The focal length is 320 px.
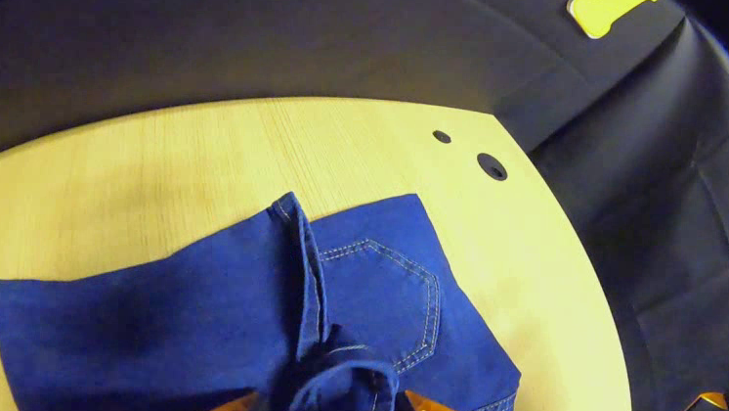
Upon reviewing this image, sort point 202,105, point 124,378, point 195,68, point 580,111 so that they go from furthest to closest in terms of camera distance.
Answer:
point 580,111 > point 202,105 > point 195,68 > point 124,378

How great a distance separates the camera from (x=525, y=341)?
0.267m

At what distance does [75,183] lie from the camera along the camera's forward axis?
18.0 cm

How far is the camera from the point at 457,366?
0.642ft

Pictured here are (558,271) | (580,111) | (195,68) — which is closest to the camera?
(195,68)

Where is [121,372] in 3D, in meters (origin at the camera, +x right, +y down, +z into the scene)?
(-0.139, 0.101, 0.113)

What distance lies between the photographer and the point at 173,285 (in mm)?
158

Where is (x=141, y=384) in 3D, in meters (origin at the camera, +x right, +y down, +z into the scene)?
(-0.126, 0.108, 0.114)

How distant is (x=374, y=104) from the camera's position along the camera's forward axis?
370 millimetres

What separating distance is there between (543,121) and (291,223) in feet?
1.994

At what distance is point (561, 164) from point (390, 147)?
1.868 feet

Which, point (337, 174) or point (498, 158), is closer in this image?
point (337, 174)

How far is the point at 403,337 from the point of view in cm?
19.8

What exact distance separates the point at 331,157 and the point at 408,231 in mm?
108

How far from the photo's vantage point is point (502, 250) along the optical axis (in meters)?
0.326

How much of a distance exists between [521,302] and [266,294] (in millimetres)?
264

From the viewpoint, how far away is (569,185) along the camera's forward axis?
2.205 feet

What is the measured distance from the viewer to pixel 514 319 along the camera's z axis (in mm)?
276

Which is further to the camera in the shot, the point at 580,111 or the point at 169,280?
the point at 580,111

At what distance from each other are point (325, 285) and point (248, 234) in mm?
67

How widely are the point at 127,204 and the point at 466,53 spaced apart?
14.60 inches

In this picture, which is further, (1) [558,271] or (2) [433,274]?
(1) [558,271]

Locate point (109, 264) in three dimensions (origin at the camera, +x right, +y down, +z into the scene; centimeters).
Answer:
(-17.7, 3.8, 16.2)
